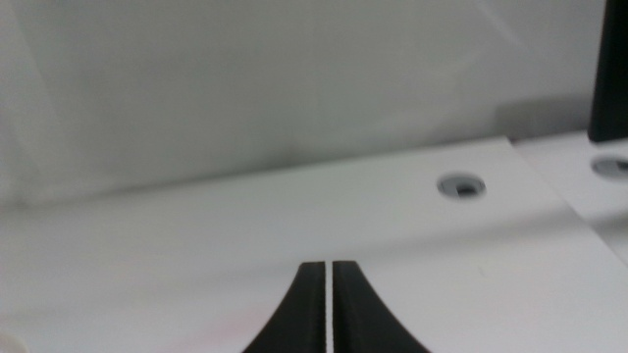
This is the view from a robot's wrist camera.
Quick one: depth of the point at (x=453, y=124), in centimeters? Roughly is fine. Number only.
67
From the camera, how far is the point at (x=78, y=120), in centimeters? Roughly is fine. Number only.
58
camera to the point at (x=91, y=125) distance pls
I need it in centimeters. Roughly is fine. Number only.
58
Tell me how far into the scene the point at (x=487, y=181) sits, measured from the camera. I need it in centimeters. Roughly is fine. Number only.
55
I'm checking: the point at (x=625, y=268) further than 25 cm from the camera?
yep
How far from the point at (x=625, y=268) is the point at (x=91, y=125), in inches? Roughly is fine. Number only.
24
